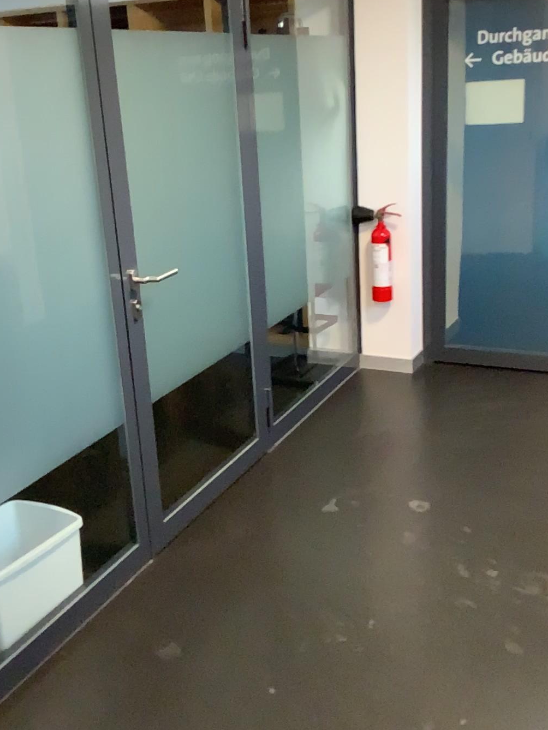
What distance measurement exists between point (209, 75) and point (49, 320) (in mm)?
1228

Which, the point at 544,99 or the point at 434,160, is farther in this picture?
the point at 434,160

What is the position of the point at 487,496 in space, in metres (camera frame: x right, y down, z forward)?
(0.82, 0.51, 3.36)

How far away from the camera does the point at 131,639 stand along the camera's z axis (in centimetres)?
265

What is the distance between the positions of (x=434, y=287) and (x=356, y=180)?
742mm

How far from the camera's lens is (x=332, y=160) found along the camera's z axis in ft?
15.0

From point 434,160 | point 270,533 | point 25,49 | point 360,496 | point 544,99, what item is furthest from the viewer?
point 434,160

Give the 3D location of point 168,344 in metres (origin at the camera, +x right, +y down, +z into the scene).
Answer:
(-0.39, -0.08, 3.20)

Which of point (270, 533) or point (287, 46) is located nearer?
point (270, 533)

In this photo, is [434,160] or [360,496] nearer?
[360,496]

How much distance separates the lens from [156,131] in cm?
287

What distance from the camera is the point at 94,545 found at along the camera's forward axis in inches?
124

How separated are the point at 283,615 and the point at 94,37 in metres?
1.84

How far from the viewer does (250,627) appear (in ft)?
8.77

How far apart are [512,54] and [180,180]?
6.95 feet

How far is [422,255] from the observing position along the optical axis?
471cm

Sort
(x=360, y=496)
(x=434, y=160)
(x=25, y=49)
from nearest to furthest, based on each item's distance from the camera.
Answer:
(x=25, y=49)
(x=360, y=496)
(x=434, y=160)

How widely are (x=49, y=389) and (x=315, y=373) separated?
2285 millimetres

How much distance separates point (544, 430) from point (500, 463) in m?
0.42

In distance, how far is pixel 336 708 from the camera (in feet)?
7.60

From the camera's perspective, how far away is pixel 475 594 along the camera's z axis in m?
2.76

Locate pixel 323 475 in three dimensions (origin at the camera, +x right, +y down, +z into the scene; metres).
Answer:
(0.21, 0.46, 3.61)

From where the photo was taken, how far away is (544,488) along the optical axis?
339 centimetres
